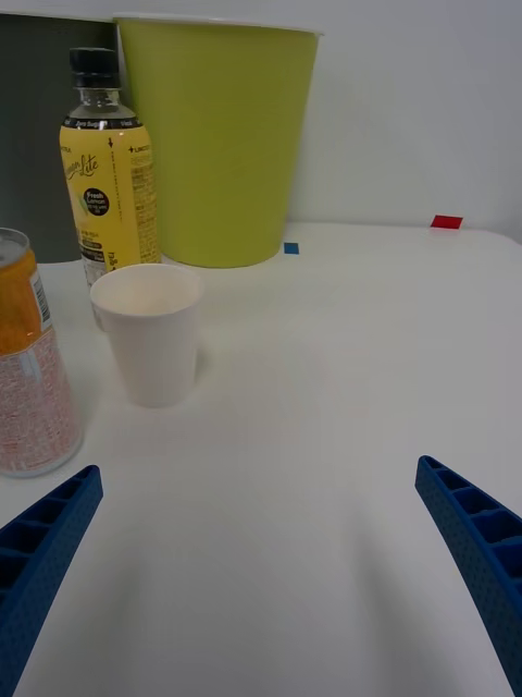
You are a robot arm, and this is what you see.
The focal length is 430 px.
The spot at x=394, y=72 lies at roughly 0.53 metres from the camera.
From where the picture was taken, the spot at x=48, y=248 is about 0.47 metres away.
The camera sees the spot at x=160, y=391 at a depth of 0.29 metres.
